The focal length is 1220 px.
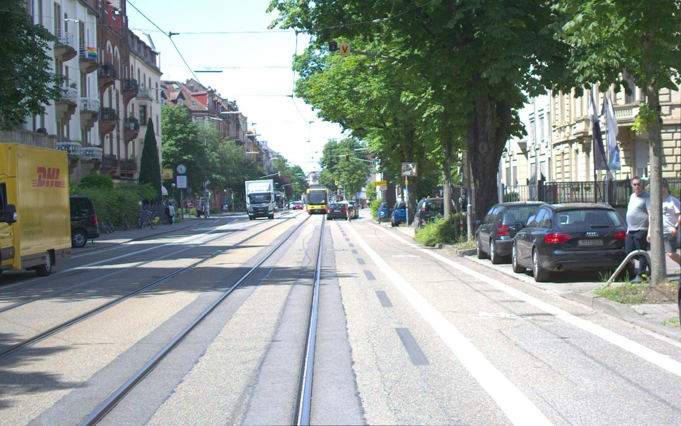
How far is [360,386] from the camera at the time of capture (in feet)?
32.2

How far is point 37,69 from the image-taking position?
34693 mm

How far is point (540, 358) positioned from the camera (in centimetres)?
1148

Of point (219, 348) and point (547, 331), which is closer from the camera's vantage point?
point (219, 348)

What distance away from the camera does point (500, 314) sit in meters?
16.0

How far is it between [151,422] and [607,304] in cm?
997

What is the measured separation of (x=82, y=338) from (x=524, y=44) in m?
20.6

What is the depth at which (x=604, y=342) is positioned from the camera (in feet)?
42.0

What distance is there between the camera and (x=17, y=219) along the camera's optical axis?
23144 millimetres

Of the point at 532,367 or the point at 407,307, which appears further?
the point at 407,307

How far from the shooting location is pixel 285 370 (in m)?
10.8

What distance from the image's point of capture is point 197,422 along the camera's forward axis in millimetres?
8298

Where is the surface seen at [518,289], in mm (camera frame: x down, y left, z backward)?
(1343, -3015, -20320)

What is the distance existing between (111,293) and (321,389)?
1120 cm

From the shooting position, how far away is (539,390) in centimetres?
956

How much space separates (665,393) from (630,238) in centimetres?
1223

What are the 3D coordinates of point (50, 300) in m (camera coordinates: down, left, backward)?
(1.43, 4.52, -19.10)

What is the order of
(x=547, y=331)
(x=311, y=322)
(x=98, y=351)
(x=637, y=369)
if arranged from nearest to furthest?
1. (x=637, y=369)
2. (x=98, y=351)
3. (x=547, y=331)
4. (x=311, y=322)

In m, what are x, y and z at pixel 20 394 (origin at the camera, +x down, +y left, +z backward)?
(1.45, 2.50, -9.56)

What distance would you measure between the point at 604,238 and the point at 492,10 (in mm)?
13130

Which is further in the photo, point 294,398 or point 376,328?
point 376,328

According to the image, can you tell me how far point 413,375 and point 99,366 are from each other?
2.96m

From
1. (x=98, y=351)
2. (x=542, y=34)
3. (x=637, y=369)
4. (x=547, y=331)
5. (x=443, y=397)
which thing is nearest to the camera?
(x=443, y=397)
